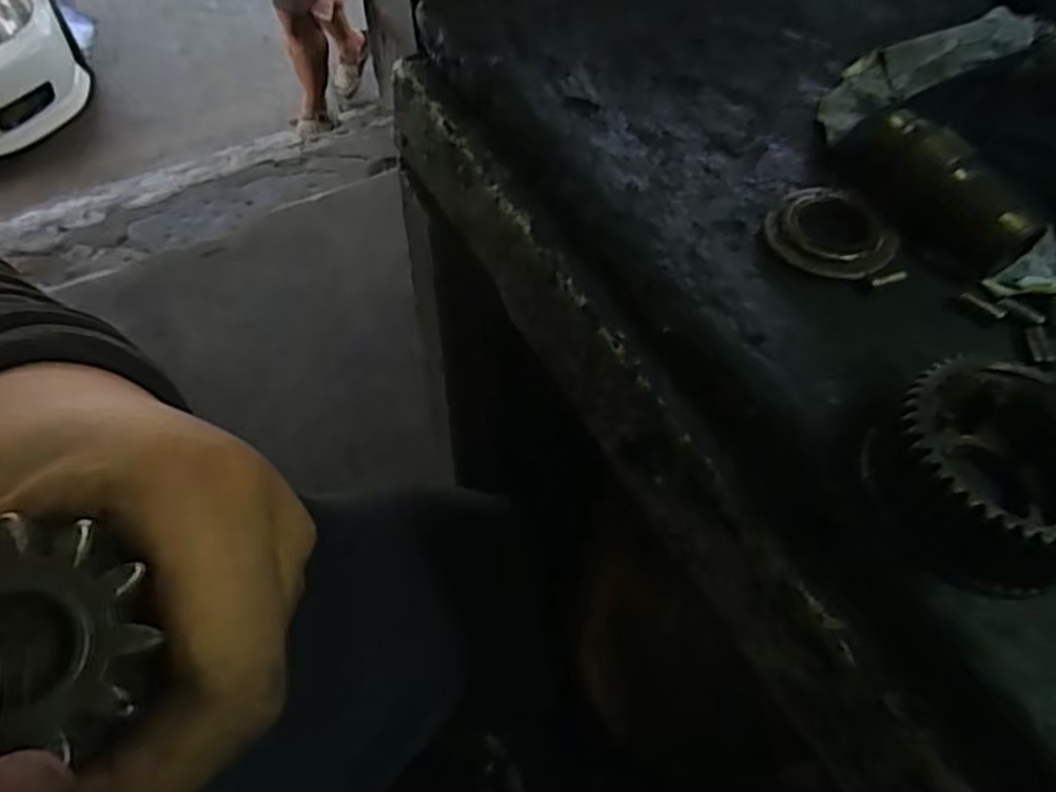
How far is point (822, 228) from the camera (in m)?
0.276
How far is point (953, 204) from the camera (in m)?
0.257
